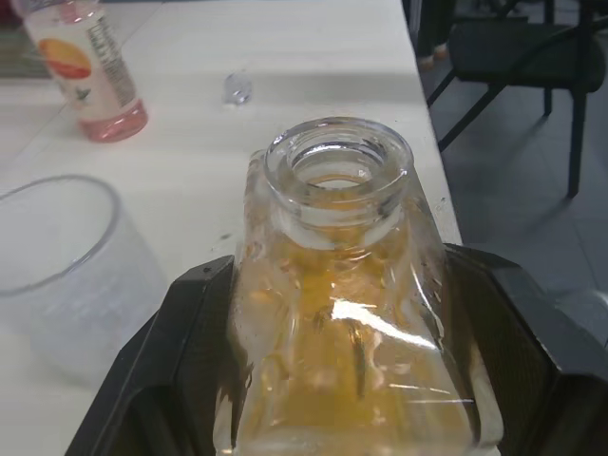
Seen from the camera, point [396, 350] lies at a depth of seventy-three millimetres.
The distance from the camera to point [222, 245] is two hundred seventy-one millimetres.
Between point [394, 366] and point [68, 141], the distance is four hundred seventeen millimetres.
